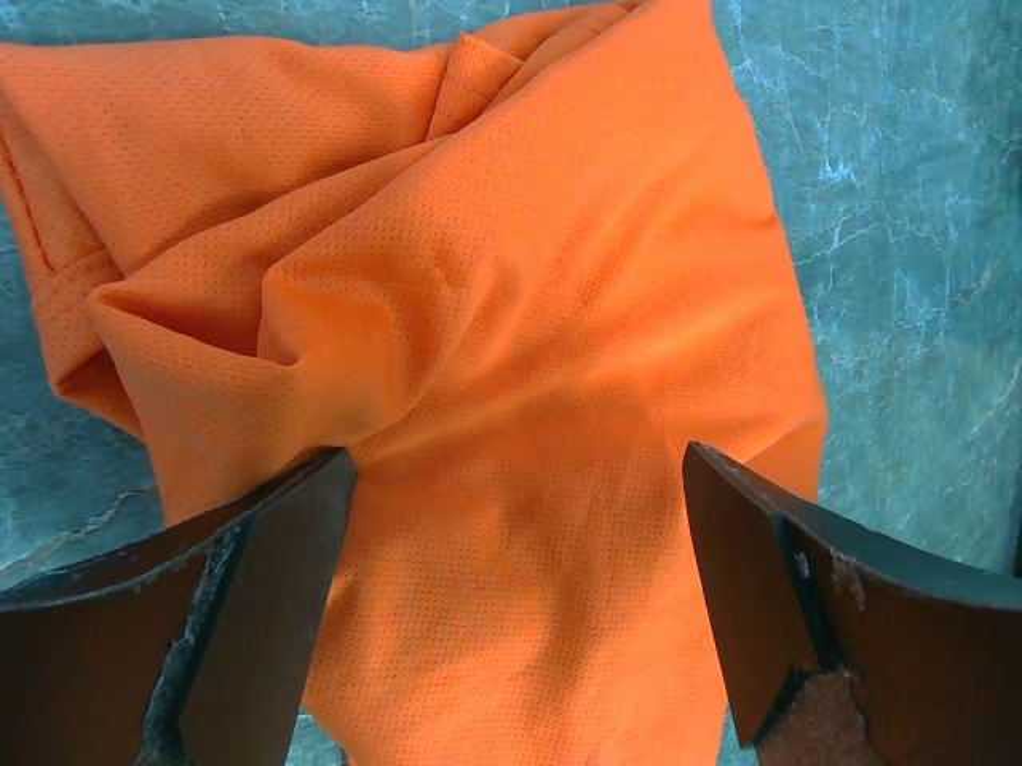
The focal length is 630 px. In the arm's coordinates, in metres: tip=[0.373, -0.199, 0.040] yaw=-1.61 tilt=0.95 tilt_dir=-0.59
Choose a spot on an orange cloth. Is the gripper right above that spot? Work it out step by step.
Orange cloth: pixel (484, 262)
Spot straight below the gripper: (502, 460)
Error right in the picture: about -0.012 m
Error up in the picture: about 0.047 m
Picture right, in the arm's axes = (cos(yaw), sin(yaw)) = (cos(-1.61), sin(-1.61)) = (-0.039, -0.999)
Picture up, in the arm's axes = (-sin(yaw), cos(yaw)) = (0.999, -0.039)
Move = error right * picture right + error up * picture up = -0.012 * (-0.039, -0.999) + 0.047 * (0.999, -0.039) = (0.047, 0.010) m
Target = tip + move = (0.373, -0.199) + (0.047, 0.010) = (0.420, -0.189) m
Distance to move = sqrt(0.047^2 + 0.010^2) = 0.048 m
Lined up (within 0.02 m)? 0.048 >= 0.02, so no
